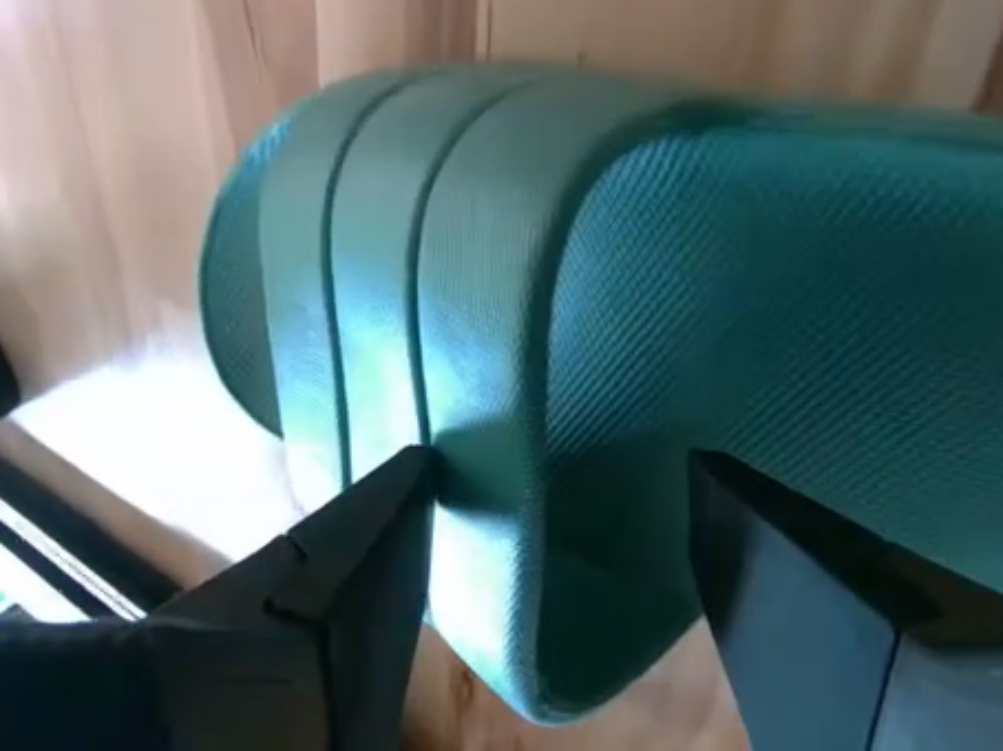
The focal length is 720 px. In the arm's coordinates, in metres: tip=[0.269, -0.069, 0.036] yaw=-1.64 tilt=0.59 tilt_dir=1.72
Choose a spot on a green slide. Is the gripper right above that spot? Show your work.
Green slide: at (670, 272)
Where the gripper would land: (573, 485)
Error right in the image ≈ 0.002 m
Error up in the image ≈ 0.026 m
Image right, in the arm's axes = (cos(yaw), sin(yaw)) = (cos(-1.64), sin(-1.64)) = (-0.069, -0.998)
Image up, in the arm's axes = (-sin(yaw), cos(yaw)) = (0.998, -0.069)
Move = error right × image right + error up × image up = 0.002 × (-0.069, -0.998) + 0.026 × (0.998, -0.069) = (0.026, -0.004) m
Goal = tip + move = (0.269, -0.069) + (0.026, -0.004) = (0.295, -0.073) m
Distance to move = √(0.026² + (-0.004)²) = 0.026 m
Lined up (within 0.02 m)? 0.026 ≥ 0.02, so no
